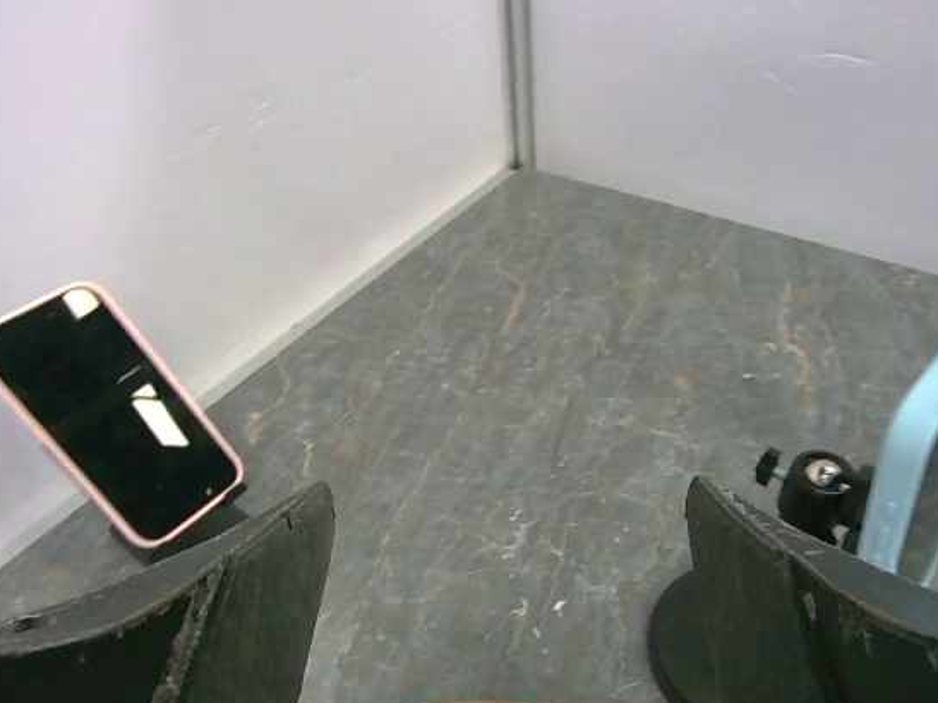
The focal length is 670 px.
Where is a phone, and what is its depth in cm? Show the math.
Pixel: (69, 360)
Endpoints: (22, 307), (202, 516)
Apparent size = sqrt((202 - 22)**2 + (516 - 307)**2) = 276 px
Real size ~ 15.2 cm
Distance from the camera = focal length * real size / apparent size = 670 * 15.2 / 276 = 36.9 cm
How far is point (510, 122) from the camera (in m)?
0.854
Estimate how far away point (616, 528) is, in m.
0.470
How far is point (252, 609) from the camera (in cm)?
10.2
